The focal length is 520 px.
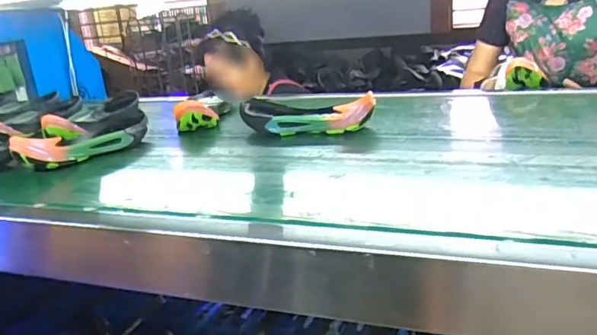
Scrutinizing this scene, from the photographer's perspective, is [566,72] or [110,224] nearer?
[110,224]

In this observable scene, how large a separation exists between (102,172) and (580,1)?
1281mm

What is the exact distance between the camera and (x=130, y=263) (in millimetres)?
1034

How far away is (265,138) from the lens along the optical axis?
92.7 centimetres

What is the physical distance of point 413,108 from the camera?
39.15 inches

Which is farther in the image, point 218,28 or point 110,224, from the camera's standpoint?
point 218,28

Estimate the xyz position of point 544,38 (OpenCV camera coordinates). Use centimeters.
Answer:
(67.9, -35.6, 144.6)

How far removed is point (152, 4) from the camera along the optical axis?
5.438 ft

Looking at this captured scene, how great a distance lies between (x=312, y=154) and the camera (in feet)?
2.576

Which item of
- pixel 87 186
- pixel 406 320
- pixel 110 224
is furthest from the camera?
pixel 406 320

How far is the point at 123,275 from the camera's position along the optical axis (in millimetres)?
1027

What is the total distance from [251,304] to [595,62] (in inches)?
43.71

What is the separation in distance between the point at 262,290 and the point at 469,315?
425mm

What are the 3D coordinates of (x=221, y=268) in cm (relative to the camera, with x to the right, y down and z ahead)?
(-15.7, 20.6, 107.3)

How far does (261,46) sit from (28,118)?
36.37 inches

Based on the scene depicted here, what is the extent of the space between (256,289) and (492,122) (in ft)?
3.077

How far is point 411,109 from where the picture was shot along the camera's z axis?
3.260 ft

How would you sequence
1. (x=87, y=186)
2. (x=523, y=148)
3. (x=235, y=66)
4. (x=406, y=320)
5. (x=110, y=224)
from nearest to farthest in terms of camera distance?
(x=110, y=224) → (x=523, y=148) → (x=87, y=186) → (x=406, y=320) → (x=235, y=66)

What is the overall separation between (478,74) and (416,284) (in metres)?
0.865

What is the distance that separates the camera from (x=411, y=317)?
43.83 inches

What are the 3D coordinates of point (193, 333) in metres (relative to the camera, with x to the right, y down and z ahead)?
(-0.214, 0.338, 1.071)

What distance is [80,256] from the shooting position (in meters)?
0.988

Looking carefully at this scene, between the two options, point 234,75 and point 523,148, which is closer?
point 523,148
